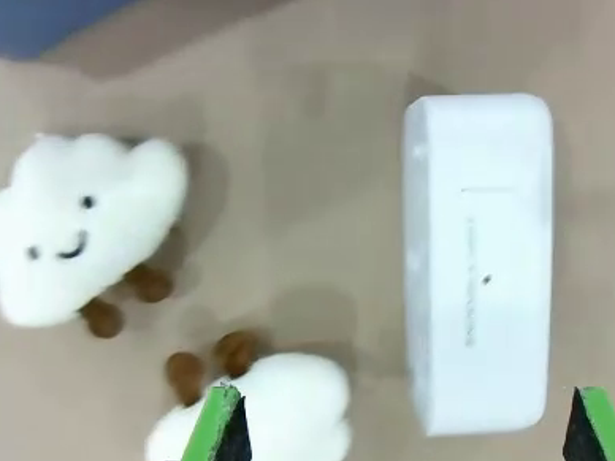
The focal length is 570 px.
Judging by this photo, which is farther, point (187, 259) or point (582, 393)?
point (187, 259)

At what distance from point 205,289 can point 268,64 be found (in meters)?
0.110

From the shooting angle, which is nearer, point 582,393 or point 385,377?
point 582,393

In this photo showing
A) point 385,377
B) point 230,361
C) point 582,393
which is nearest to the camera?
point 582,393

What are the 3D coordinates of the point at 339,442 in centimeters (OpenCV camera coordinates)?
(1.3, 9.3, 24.1)

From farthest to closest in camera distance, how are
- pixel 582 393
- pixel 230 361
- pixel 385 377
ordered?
pixel 385 377 > pixel 230 361 > pixel 582 393

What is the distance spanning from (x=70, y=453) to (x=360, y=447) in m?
0.160

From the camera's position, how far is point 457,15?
0.259 m

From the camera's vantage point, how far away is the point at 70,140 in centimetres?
23.5

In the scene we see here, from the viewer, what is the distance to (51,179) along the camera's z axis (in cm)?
22.5

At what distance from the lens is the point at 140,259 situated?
23.8 centimetres

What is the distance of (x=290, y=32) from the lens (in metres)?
0.260

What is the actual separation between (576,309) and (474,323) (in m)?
0.111

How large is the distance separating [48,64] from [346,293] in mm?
188

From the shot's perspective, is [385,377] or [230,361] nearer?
[230,361]

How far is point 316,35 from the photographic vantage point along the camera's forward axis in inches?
10.22

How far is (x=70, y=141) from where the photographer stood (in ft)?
0.770

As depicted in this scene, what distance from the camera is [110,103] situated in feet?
0.861

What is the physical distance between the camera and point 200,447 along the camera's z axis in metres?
0.119

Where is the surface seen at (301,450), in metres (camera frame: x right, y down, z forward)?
(-0.004, 0.094, 0.234)

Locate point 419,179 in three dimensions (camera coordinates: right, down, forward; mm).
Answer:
(42, -19, 214)

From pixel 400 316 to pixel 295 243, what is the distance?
0.203ft

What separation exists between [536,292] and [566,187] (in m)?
0.096
